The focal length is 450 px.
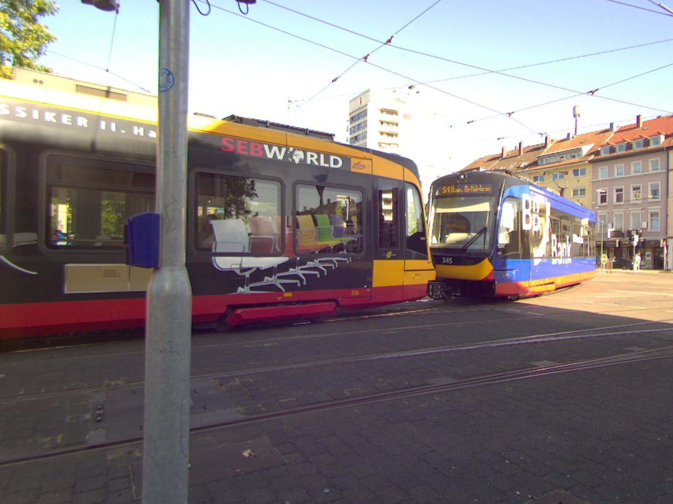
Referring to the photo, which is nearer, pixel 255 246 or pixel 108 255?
pixel 108 255

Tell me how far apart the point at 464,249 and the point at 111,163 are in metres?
8.07

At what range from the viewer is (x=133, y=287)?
6.41m

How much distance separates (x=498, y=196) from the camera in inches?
449

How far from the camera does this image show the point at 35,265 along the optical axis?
5.78 m

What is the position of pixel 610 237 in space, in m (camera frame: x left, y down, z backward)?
(-35.87, -1.76, -56.81)

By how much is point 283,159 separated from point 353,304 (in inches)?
115

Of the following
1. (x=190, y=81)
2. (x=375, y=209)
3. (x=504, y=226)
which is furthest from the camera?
(x=504, y=226)

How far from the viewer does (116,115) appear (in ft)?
20.6

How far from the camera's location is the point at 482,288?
12.1 meters

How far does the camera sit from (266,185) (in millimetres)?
9841

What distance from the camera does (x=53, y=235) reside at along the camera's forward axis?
592 centimetres

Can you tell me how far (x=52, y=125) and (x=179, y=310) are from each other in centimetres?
280

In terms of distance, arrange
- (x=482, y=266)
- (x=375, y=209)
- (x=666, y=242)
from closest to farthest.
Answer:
(x=375, y=209), (x=482, y=266), (x=666, y=242)

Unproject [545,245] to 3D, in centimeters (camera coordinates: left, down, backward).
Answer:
(-641, -21, -1342)

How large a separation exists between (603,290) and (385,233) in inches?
384

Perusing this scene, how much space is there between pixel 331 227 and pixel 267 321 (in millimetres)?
1961

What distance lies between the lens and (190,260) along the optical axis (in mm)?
6847

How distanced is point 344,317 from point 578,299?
728cm

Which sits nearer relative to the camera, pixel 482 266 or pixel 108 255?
pixel 108 255

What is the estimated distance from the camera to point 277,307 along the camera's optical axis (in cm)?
759

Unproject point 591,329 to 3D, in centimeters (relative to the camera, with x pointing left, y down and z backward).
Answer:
(-443, 130, -759)

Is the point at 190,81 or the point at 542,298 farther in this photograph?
the point at 542,298
